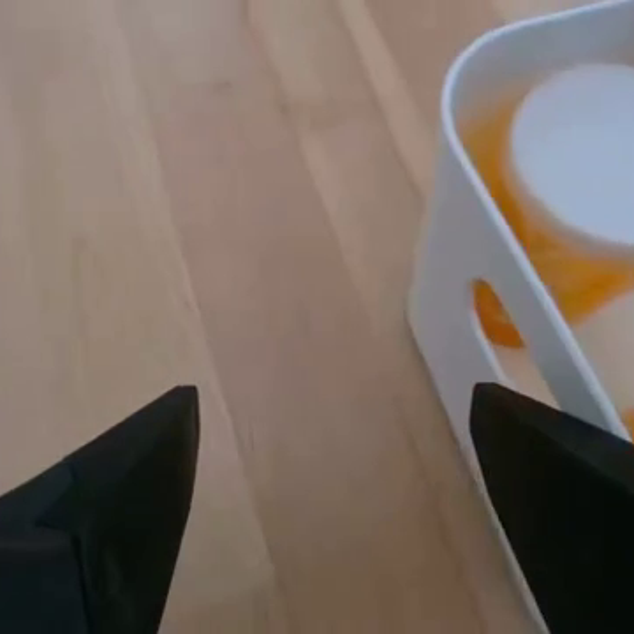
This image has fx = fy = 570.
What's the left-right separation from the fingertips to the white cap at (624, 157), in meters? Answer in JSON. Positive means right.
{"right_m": 0.052}
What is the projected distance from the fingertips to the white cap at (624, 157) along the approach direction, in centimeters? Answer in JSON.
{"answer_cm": 1.3}
